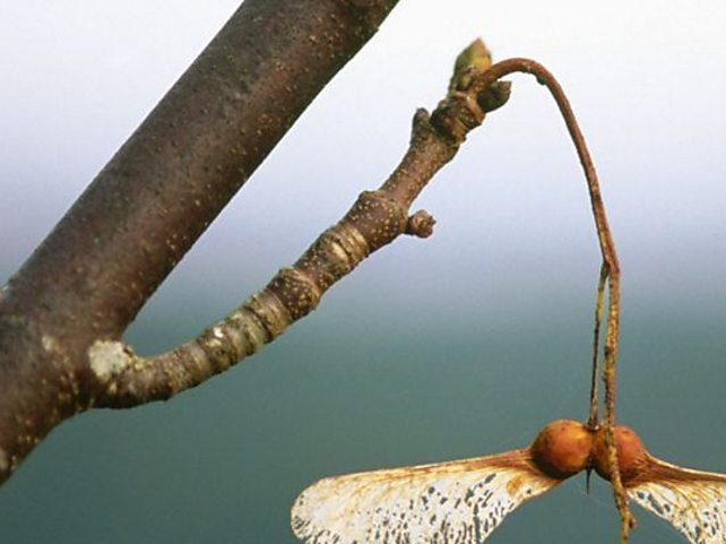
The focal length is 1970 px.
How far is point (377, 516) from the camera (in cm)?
23.6
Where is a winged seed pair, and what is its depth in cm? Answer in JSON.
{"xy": [558, 454], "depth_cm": 23.6}
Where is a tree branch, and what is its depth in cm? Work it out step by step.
Position in the image: (317, 261)
Edge pixels: (97, 404), (508, 89)
Span in the image = √((508 - 97)² + (404 - 89)²) = 518 px
True span ≈ 6.0 cm
Distance from the camera = focal length · true span / span in the image = 1970 · 6.0 / 518 = 22.8 cm
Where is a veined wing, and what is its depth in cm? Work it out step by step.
Position in the image: (412, 511)
Edge pixels: (297, 535), (555, 481)
Span in the image = √((555 - 297)² + (535 - 481)²) = 264 px
True span ≈ 3.2 cm
Distance from the camera = focal length · true span / span in the image = 1970 · 3.2 / 264 = 23.9 cm
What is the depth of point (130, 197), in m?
0.215
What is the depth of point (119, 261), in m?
0.213
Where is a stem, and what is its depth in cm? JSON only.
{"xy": [602, 287], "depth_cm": 23.5}
